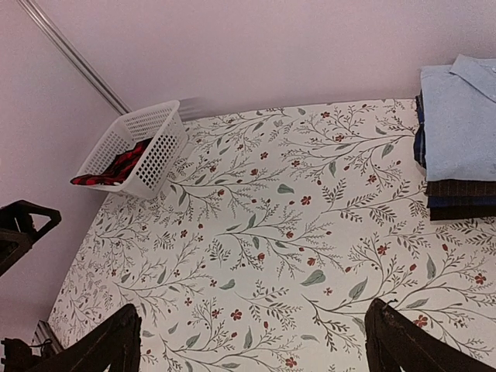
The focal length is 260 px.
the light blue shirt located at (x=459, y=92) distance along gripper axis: 21.2 cm
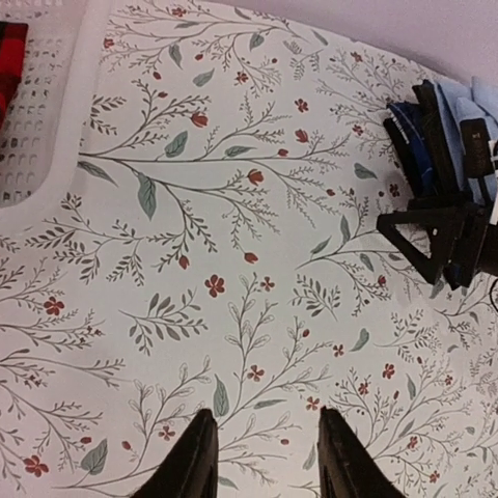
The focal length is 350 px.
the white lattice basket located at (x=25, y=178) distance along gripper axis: 16.5 cm
